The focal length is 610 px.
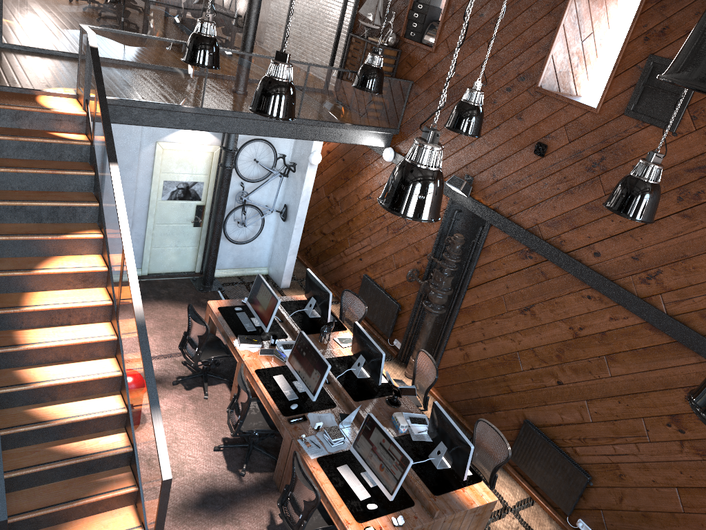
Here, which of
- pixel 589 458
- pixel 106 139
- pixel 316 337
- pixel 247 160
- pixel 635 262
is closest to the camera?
pixel 106 139

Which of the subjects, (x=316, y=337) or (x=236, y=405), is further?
(x=316, y=337)

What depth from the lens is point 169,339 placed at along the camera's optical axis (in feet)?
28.1

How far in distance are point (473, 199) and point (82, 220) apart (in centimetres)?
477

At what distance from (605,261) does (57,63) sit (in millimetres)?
7013

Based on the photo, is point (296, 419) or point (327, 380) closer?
point (296, 419)

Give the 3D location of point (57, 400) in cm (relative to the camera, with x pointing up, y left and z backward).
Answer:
(-121, 264, -545)

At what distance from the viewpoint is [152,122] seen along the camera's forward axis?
7.42 metres

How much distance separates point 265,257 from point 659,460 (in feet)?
22.8

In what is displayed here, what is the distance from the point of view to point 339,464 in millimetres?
6158

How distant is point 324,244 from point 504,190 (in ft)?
14.1

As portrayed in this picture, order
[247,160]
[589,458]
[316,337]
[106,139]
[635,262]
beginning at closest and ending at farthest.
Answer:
[106,139], [635,262], [589,458], [316,337], [247,160]

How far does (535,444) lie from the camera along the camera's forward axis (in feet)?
24.4

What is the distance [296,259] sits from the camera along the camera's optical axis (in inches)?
469

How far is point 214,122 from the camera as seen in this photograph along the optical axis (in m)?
7.84

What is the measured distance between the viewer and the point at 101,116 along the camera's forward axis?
19.1 feet

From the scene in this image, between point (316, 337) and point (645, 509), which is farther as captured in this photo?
point (316, 337)

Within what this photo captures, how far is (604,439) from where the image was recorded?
22.1ft

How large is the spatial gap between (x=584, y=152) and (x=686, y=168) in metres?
1.15

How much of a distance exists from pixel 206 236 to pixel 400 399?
15.0 feet

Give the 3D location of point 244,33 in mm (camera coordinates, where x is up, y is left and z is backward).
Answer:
(3199, 1502, -8455)

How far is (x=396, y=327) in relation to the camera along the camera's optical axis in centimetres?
965

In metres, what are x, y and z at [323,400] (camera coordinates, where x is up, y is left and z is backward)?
(-1.55, 0.34, -7.00)
